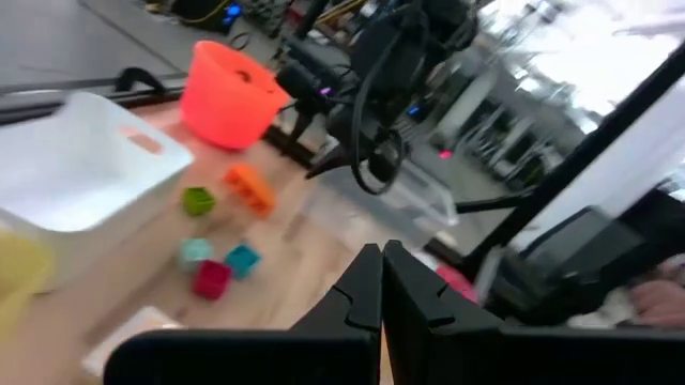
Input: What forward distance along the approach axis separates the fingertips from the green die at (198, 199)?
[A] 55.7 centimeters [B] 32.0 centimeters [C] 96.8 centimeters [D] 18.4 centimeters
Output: B
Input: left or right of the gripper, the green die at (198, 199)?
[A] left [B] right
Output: A
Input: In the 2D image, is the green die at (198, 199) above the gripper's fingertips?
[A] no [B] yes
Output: B
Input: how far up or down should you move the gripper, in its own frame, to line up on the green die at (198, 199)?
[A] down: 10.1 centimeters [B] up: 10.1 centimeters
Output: A
